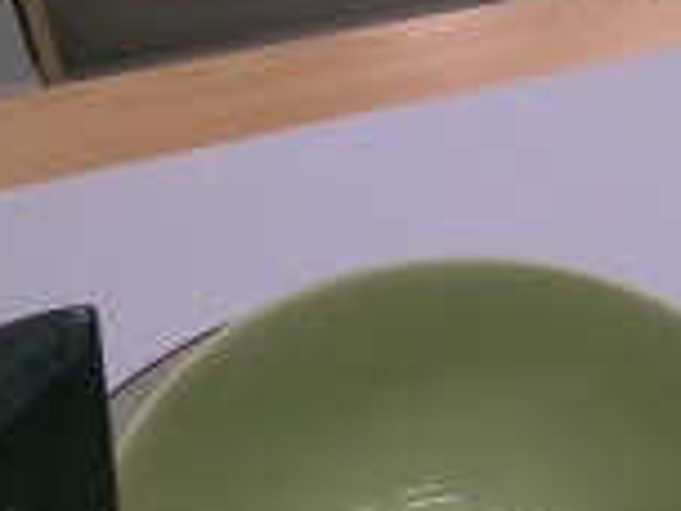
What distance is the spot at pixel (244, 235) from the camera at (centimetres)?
About 36.5 cm.
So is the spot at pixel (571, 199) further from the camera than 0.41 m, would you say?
no
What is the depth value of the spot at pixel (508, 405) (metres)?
It's 0.242 m away.
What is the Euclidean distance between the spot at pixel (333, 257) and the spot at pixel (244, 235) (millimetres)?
They're about 44 mm apart.
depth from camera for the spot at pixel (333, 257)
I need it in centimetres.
Approximately 33.7 cm.
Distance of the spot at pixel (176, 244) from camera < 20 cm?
no
